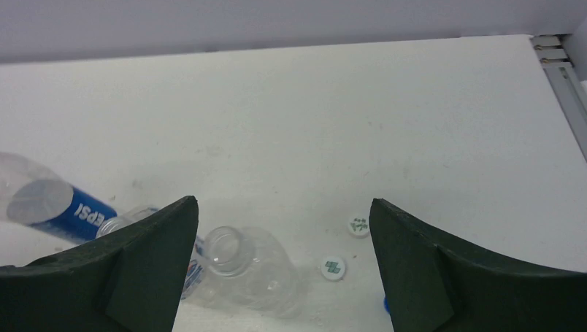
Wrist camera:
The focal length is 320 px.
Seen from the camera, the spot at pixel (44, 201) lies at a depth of 27 centimeters.
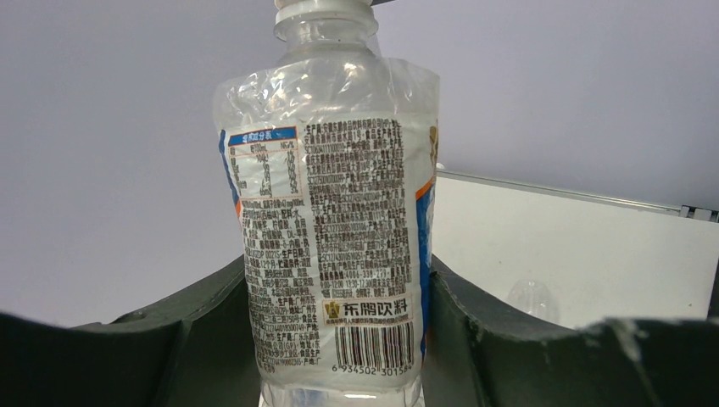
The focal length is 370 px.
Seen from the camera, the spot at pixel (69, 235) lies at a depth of 53 centimeters.
